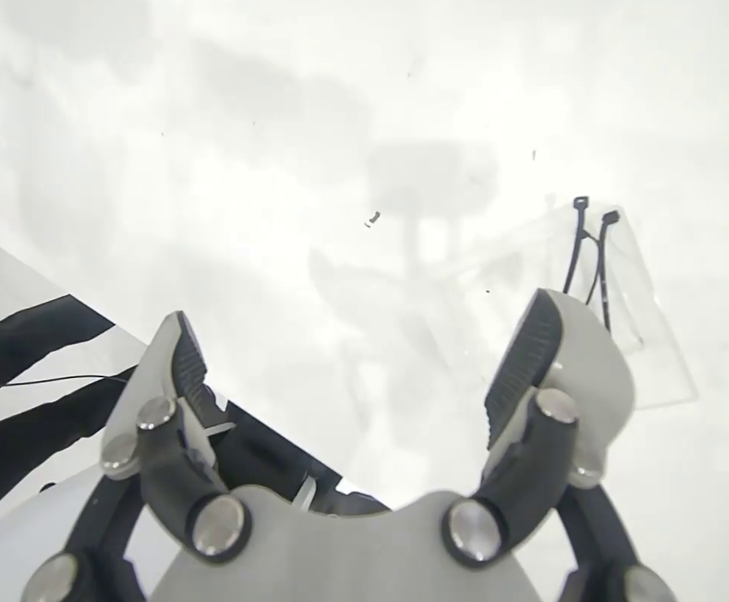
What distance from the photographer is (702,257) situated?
0.538 ft

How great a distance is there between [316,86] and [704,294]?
0.227 meters

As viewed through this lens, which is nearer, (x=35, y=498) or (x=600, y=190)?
(x=600, y=190)

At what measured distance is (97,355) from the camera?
4.877 ft

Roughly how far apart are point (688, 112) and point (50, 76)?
40.3cm

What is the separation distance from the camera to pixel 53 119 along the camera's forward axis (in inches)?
10.00

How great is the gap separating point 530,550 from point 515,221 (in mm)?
228

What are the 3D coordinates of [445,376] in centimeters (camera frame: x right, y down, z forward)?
(5.2, 4.9, 22.4)

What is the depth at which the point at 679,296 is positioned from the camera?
0.171 metres

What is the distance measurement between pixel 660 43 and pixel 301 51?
6.69 inches

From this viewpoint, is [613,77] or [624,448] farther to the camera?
[624,448]

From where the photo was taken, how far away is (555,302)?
9.1 centimetres

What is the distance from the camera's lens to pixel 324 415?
268 mm

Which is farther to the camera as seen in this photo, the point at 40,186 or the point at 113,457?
the point at 40,186

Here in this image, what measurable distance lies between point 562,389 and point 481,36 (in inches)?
6.68

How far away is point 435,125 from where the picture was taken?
0.178m

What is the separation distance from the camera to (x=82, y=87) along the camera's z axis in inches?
9.31

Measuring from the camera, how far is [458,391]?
0.224 m

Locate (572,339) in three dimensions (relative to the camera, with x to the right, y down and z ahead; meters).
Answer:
(0.049, 0.009, 0.083)

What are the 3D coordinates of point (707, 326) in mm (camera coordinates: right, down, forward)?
(167, 12, 172)

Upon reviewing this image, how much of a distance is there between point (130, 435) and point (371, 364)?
17.1cm

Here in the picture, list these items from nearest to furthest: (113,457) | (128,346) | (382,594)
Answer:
1. (382,594)
2. (113,457)
3. (128,346)

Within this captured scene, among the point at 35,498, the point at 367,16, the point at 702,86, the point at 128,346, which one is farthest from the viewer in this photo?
the point at 128,346
